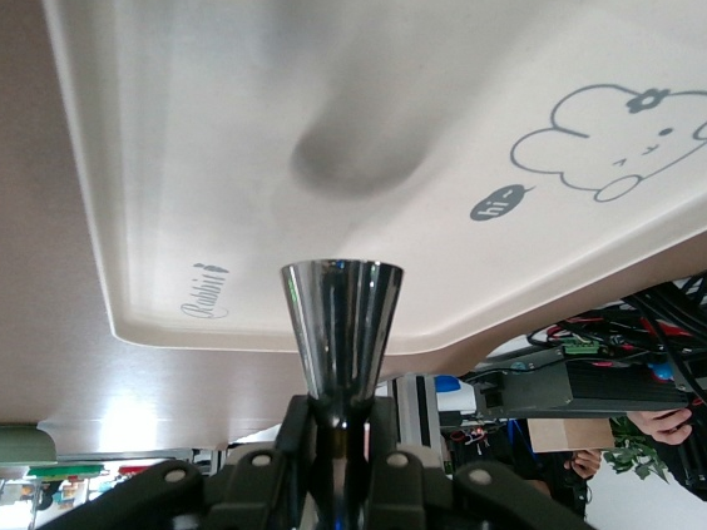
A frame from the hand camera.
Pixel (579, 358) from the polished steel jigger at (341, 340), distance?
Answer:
Approx. 35.0 cm.
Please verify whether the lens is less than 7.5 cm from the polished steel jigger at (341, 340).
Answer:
No.
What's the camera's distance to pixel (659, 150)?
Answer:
Approx. 15.8 cm.
